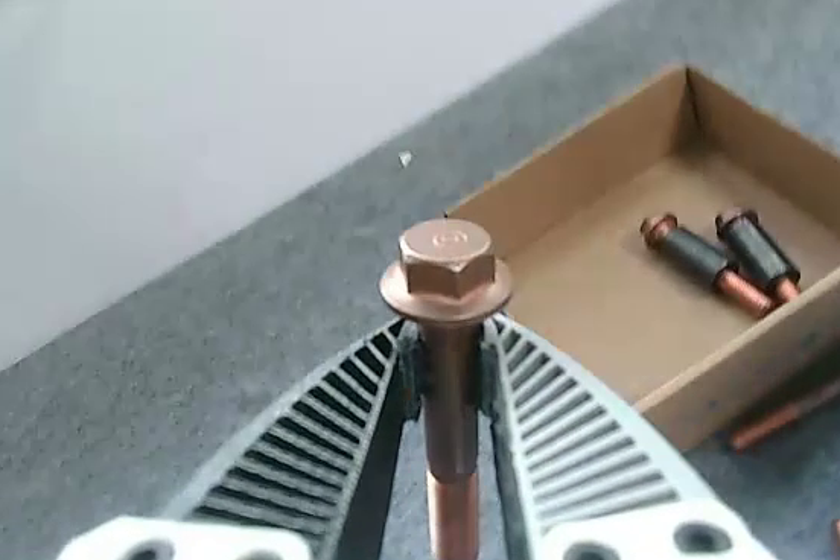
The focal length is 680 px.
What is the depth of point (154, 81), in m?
0.43
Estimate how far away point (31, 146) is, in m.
0.43
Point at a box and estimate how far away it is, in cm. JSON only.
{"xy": [684, 149], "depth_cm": 39.1}
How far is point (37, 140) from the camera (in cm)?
42.7
